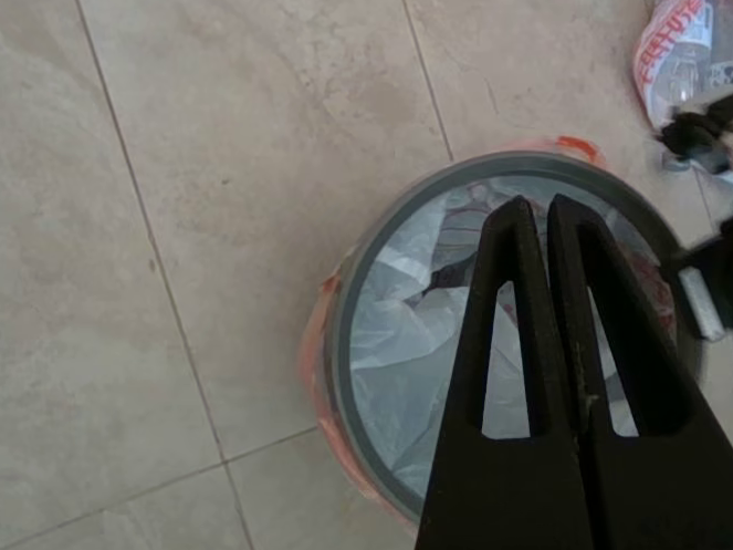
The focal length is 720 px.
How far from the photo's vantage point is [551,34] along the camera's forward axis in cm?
78.9

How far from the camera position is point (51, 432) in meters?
0.674

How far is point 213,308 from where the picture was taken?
2.314 feet

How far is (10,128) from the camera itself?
0.678 meters

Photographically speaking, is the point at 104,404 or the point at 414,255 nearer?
the point at 414,255

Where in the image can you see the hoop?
(345, 332)

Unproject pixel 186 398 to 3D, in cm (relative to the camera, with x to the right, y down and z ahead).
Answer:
(-16.1, 11.3, 69.7)

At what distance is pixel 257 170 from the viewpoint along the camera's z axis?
0.720 metres

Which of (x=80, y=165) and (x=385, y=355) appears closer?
(x=385, y=355)

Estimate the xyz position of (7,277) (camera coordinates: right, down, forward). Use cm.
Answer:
(-30.4, 0.1, 67.2)

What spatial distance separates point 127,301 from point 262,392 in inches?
5.77

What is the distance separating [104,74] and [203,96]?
3.43 inches

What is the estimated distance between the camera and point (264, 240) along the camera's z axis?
2.354 ft

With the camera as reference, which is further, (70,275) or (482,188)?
(70,275)

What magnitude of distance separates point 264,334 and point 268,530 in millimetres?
183

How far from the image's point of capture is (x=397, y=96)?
754 millimetres

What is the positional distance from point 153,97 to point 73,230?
0.141m

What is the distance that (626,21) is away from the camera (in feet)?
2.647
